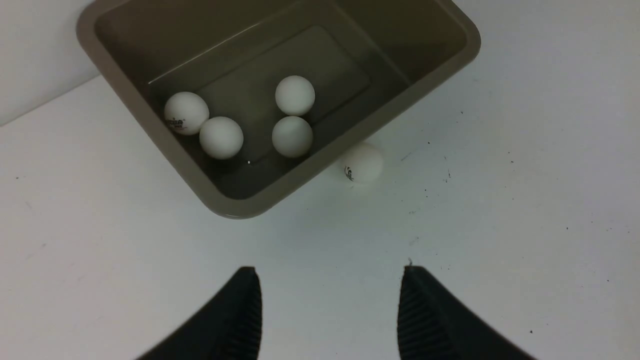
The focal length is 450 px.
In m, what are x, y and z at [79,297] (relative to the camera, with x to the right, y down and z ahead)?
(-0.198, 0.091, 0.371)

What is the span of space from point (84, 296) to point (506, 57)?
525 millimetres

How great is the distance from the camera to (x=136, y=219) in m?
0.403

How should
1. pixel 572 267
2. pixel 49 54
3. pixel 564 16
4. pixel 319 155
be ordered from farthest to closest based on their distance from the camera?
pixel 564 16 > pixel 572 267 > pixel 49 54 > pixel 319 155

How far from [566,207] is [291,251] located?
0.997ft

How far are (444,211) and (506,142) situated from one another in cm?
12.1

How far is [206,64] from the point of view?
478mm

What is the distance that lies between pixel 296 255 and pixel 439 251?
5.58 inches

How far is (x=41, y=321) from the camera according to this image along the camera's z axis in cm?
35.9

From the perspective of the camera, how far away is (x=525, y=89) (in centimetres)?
54.6

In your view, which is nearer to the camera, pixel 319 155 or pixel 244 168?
pixel 319 155

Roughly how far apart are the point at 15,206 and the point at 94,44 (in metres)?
0.157

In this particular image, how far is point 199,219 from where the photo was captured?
1.356ft

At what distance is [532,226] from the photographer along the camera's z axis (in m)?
0.475

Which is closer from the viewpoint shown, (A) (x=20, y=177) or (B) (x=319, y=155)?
(B) (x=319, y=155)

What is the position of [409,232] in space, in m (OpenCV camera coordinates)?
(0.086, 0.047, 0.446)

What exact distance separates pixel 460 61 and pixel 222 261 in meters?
0.274

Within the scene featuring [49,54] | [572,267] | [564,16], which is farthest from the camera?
[564,16]

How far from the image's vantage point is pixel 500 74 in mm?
548

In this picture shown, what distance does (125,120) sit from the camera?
0.437 metres

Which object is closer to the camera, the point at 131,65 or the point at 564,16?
the point at 131,65

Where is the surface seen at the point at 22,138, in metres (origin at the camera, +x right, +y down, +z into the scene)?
(-0.273, -0.043, 0.413)

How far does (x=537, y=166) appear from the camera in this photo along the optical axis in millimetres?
505
